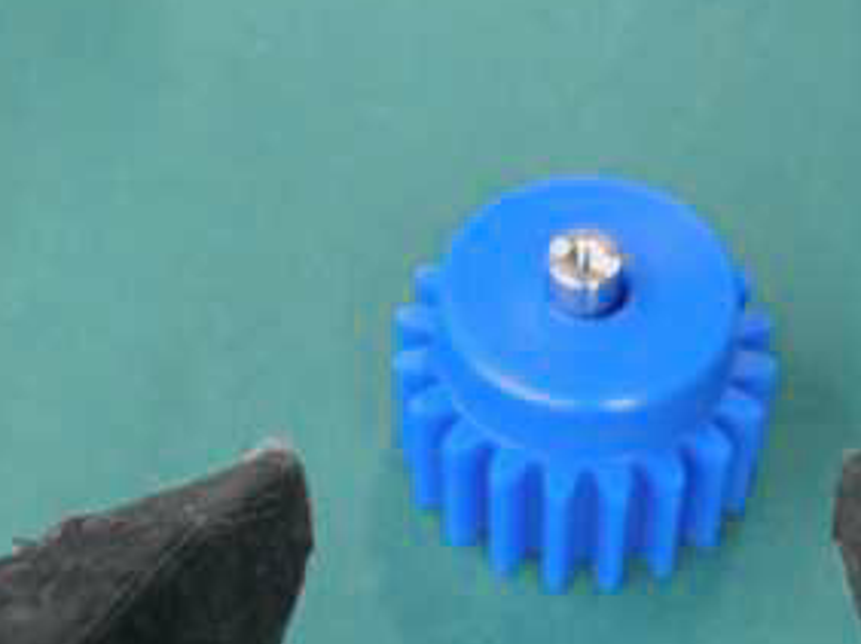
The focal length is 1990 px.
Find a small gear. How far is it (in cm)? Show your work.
Position in the image: (581, 352)
Edges: (586, 178), (586, 560)
Size in pixels = 560 - 178 = 382 px
Actual size ≈ 6.5 cm
Distance = focal length * actual size / size in pixels = 1990 * 6.5 / 382 = 33.9 cm
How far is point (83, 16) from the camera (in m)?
0.415
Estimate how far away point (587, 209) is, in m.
0.334
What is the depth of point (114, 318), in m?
0.370
